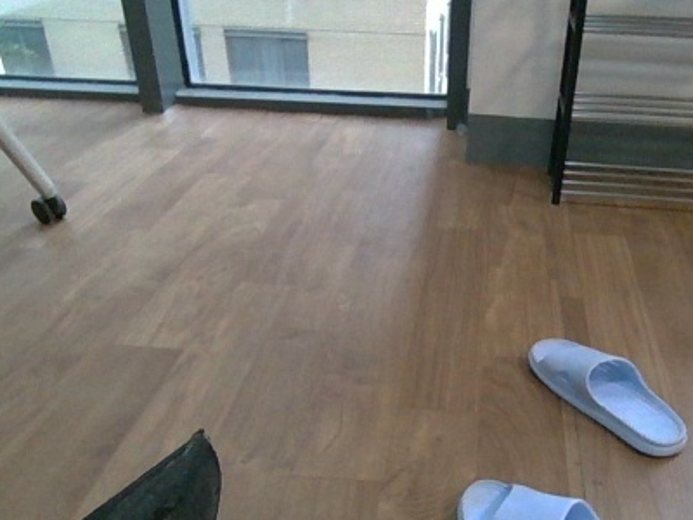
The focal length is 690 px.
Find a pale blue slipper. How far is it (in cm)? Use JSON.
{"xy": [600, 383], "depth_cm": 87.3}
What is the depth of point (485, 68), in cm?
148.2
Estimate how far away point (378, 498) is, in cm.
74.5
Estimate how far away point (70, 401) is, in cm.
86.8
